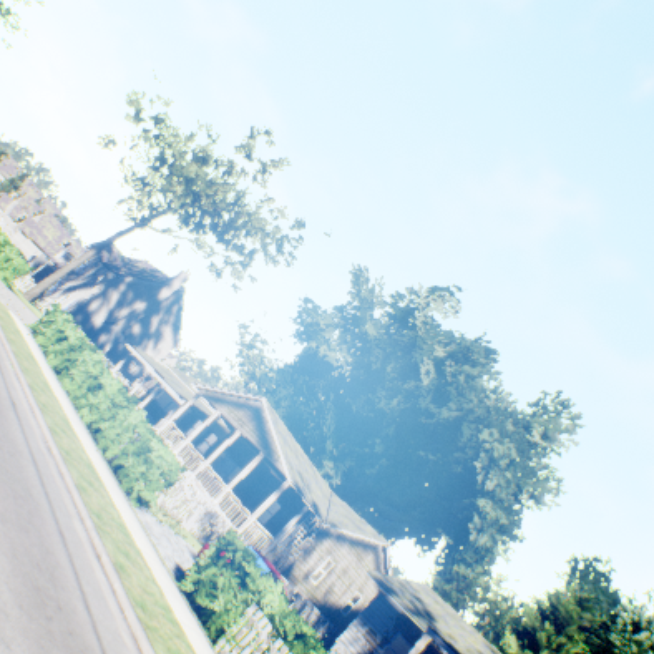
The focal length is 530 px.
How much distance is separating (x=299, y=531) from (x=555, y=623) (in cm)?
2341

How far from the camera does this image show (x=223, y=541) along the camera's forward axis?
43.2 ft

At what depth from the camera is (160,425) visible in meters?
33.4

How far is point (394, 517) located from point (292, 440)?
40893 mm

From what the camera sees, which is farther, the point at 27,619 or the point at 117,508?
the point at 117,508

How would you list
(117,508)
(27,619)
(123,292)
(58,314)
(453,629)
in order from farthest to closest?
(123,292) > (453,629) > (58,314) > (117,508) > (27,619)

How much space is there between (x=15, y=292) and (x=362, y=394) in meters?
41.2

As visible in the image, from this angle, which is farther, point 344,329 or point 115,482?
point 344,329

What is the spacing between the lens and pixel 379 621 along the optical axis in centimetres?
2742

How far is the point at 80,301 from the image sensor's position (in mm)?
49034

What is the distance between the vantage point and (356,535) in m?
30.4

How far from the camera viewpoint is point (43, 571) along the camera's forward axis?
7.34 m

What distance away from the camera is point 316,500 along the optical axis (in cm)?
2903

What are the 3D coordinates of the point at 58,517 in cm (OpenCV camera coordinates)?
(-490, 347, 954)

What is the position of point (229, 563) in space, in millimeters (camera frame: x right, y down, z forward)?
(-2346, 5676, 12725)

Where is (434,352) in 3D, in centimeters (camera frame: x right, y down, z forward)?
(1238, 304, 6260)

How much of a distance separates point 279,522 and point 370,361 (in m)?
34.3

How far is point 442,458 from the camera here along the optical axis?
59.4 meters

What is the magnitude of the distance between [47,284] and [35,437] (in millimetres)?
30967

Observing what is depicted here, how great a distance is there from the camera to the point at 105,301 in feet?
163

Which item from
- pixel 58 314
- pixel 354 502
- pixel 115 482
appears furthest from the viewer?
pixel 354 502

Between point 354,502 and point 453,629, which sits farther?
point 354,502

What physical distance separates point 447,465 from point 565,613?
19359 millimetres
